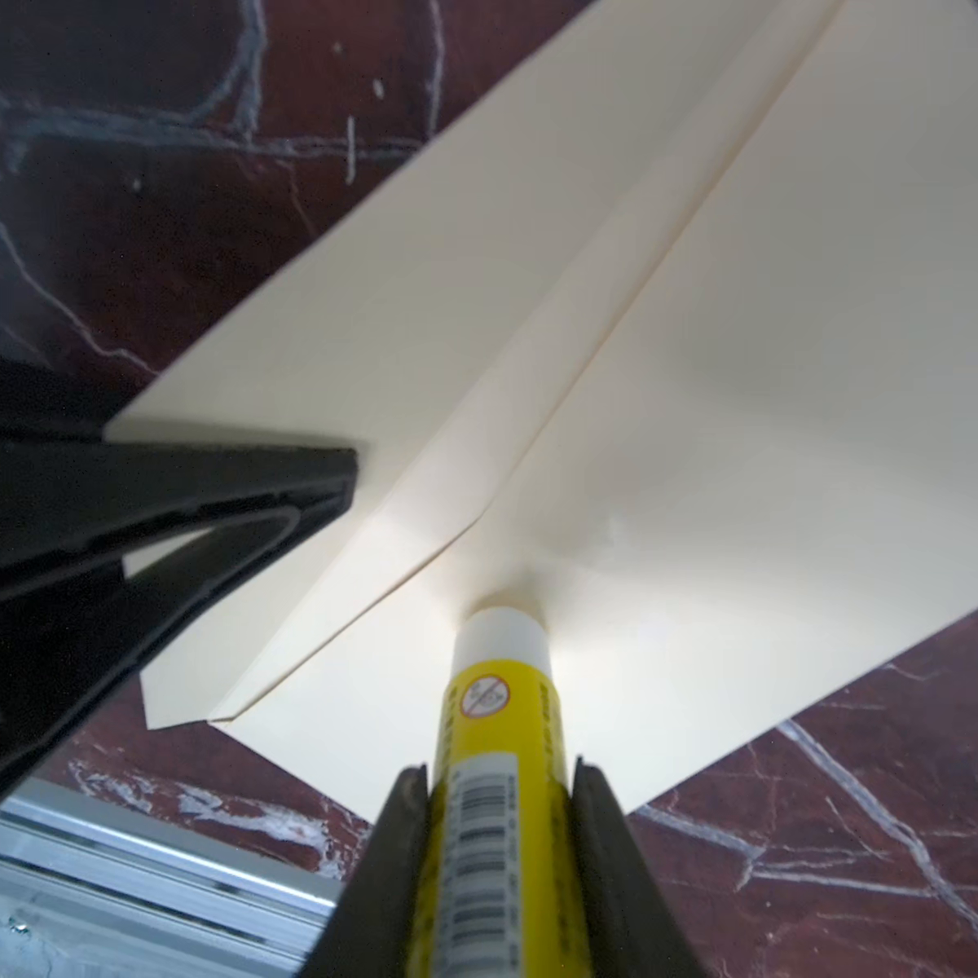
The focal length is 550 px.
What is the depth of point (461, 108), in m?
0.09
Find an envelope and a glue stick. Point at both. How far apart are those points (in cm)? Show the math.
Envelope: pixel (870, 381), depth ≈ 10.0 cm
Glue stick: pixel (502, 711), depth ≈ 10.1 cm
Offset in the image plane ≈ 8.8 cm
Depth offset = 10.1 - 10.0 = 0.1 cm
Straight-line distance = sqrt(offset in the image plane^2 + depth offset^2) = sqrt(8.8^2 + 0.1^2) = 8.8 cm
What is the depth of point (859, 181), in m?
0.09
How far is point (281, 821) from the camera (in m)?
0.19
